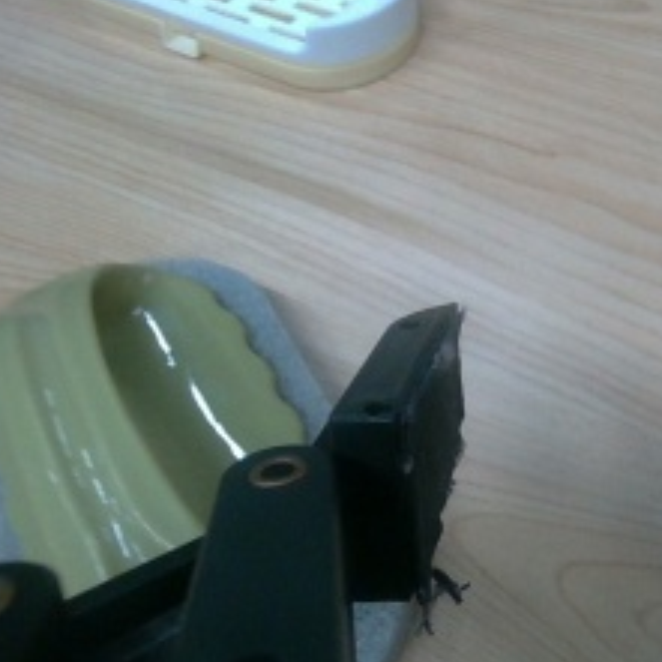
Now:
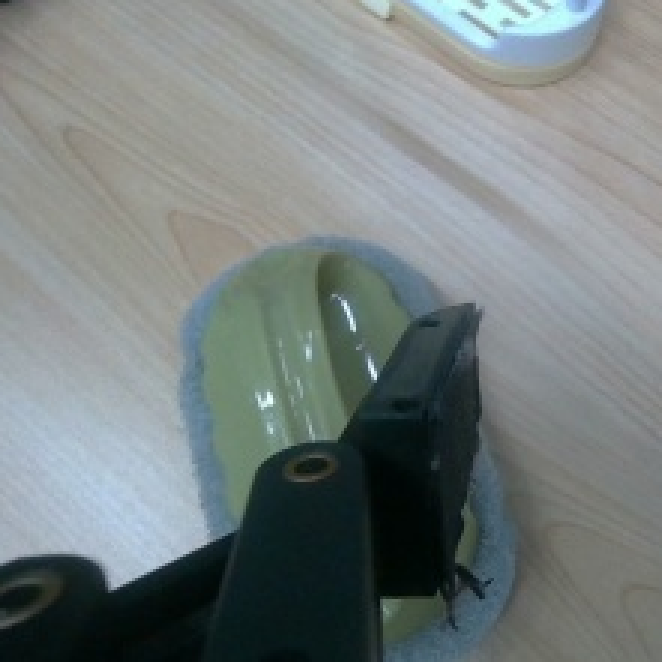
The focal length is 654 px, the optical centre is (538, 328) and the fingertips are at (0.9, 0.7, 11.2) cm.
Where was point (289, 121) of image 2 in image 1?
[100, 173]
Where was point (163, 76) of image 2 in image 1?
out of view
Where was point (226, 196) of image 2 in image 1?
[33, 261]
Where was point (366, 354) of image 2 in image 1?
[185, 367]
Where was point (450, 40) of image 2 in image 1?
[261, 56]
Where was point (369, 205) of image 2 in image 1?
[199, 233]
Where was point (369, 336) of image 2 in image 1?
[188, 348]
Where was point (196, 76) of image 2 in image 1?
out of view
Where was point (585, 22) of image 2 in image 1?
[394, 3]
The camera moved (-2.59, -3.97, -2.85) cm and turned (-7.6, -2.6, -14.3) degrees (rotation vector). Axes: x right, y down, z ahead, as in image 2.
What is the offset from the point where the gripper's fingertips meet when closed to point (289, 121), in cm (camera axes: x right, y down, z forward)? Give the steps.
Same point in image 1: (100, 173)
Lens distortion: small
Without the rotation = (100, 173) rotated by (7.6, 2.6, 14.3) degrees = (184, -20)
Parallax in y = -20 - 121 = -141 px
Pixels from centre = -20 - 328 = -348 px
Depth = (focal length * move down - pixels from centre * move ahead) / parallax = (654 * (-3.97) - (-348) * (-2.85)) / (-141) = (-2596.38 - 991.8) / (-141) = -3588.18 / (-141) = 25.4 cm
Right of the camera ≈ -9.8 cm
Down from the camera ≈ -8.2 cm
From the fingertips = (right, down, depth) - fingertips = (-9.8, -8.2, 25.4) - (0.9, 0.7, 11.2) = (-10.7, -8.9, 14.2) cm
Between the fingers? no
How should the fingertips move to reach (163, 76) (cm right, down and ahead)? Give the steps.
Same point in image 1: out of view, so can't triangulate
Estimated depth ≈ 25.7 cm
Right of the camera ≈ -14.9 cm
Down from the camera ≈ -10.0 cm
From the fingertips = (right, down, depth) - fingertips = (-14.9, -10.0, 25.7) - (0.9, 0.7, 11.2) = (-15.8, -10.7, 14.5) cm
Between the fingers? no
